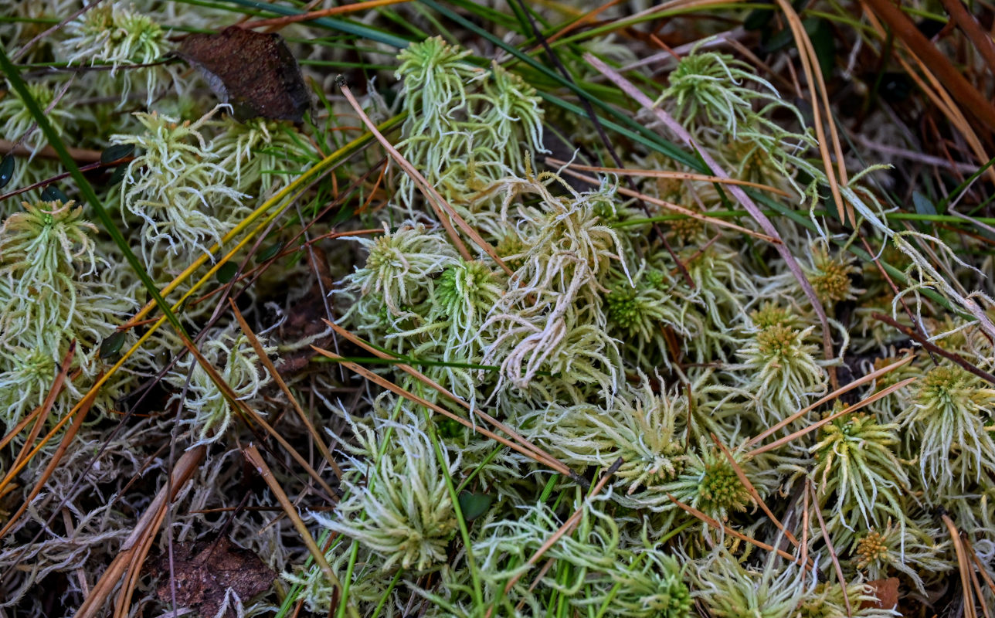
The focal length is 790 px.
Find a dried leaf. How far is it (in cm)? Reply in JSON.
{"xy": [249, 73], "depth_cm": 14.1}
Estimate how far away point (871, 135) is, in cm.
16.8
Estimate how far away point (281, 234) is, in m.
0.15
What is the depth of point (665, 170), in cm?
14.8
